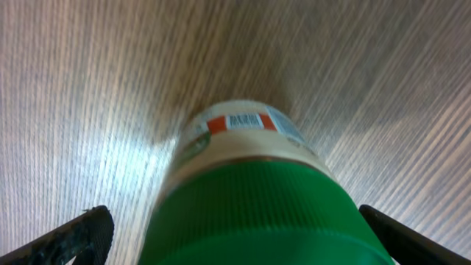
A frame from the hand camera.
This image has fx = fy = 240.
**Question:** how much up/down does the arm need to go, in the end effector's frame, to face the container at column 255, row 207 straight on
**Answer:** up by 34 mm

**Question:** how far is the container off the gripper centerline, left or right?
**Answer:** right by 5 mm

